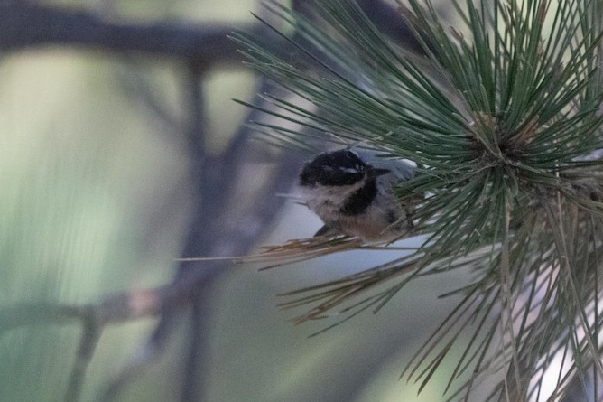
the small bird perched distance to camera (mm): 396
camera-to-surface at (x=361, y=223) distance (mm): 399
the surface at (x=408, y=127) distance from the small bird perched at (x=357, y=193) (mm): 36
lens-to-surface at (x=448, y=152) distance (mm): 368
d(the surface at (x=448, y=152), the surface at (x=353, y=123)) (mm): 28
depth of the surface at (x=408, y=127) (mm): 369
the surface at (x=353, y=123) distance to camera (mm): 372
